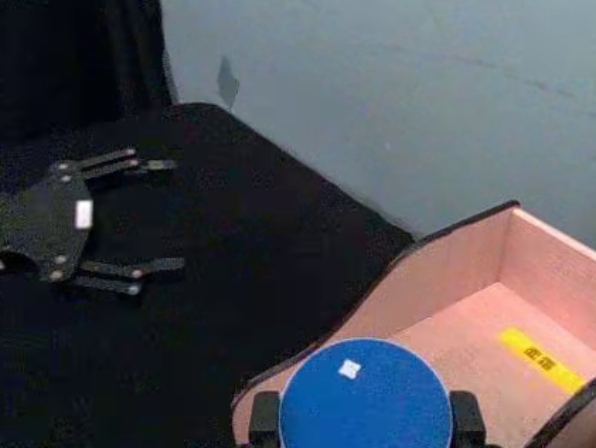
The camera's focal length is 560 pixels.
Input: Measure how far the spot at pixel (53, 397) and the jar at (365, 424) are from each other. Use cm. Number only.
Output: 32.1
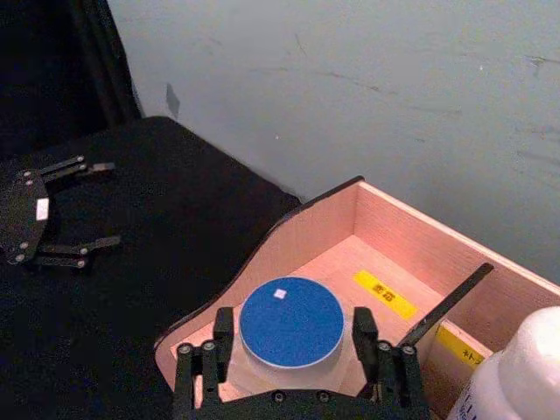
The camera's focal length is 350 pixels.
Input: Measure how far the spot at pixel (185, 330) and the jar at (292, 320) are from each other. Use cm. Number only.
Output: 10.5
